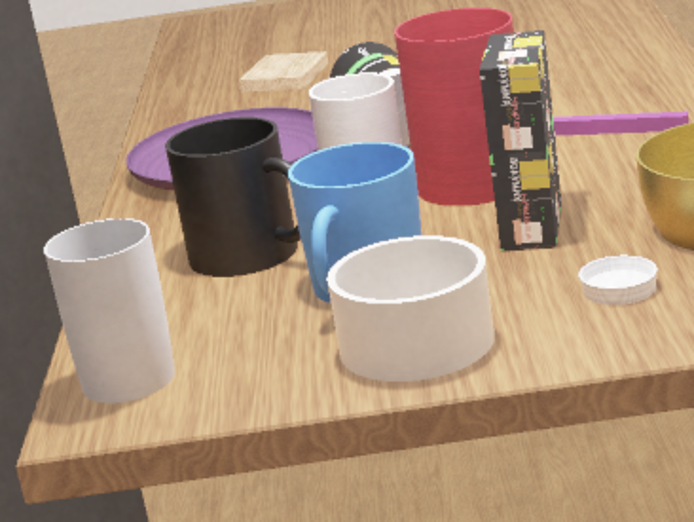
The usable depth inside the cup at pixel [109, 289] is 9.8 centimetres.
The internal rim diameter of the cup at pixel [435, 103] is 9.0 centimetres.
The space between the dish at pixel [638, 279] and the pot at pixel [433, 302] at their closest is 7.0 centimetres.
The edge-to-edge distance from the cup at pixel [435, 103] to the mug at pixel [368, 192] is 9.7 centimetres.
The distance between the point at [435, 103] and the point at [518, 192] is 12.5 centimetres.
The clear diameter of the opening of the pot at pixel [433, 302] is 9.3 centimetres.
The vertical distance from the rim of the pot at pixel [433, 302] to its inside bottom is 4.8 centimetres.
